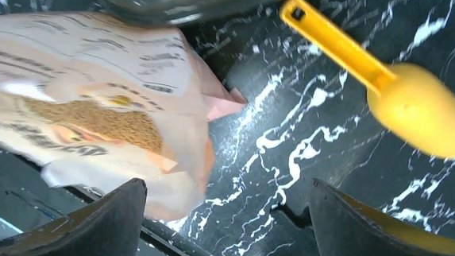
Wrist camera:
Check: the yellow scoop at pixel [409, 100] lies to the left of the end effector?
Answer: nope
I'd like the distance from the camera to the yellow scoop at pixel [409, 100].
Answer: around 26.8 cm
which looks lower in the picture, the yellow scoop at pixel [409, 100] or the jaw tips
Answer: the jaw tips
